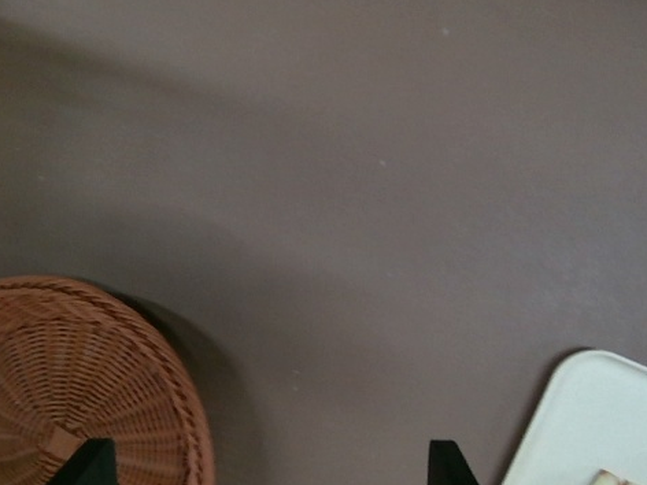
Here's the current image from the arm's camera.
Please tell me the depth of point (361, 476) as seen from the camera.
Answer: 42.3 centimetres.
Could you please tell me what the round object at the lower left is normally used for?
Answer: It is normally used for holding or serving things such as bread or fruit.
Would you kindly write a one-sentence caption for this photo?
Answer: A reddish-brown wicker basket and the corner of a white tray sit on a plain grey-brown surface, with dark gripper tips at the bottom edge.
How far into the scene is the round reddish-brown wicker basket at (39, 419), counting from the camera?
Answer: 45.0 centimetres.
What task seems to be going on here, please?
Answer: Probably tabletop pick-and-place
